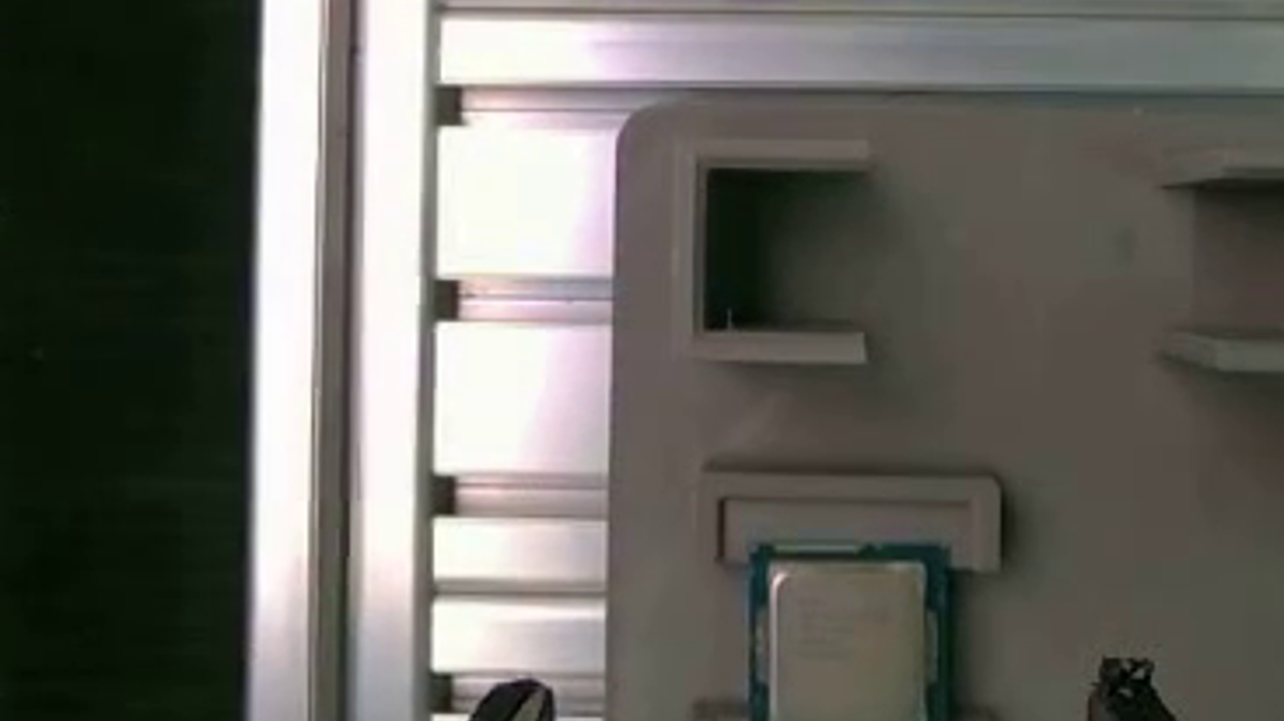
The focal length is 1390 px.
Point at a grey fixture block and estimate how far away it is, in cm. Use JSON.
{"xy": [746, 512], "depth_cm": 26.5}
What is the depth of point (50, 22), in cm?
117.5
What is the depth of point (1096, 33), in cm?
28.4
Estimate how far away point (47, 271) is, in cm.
116.4
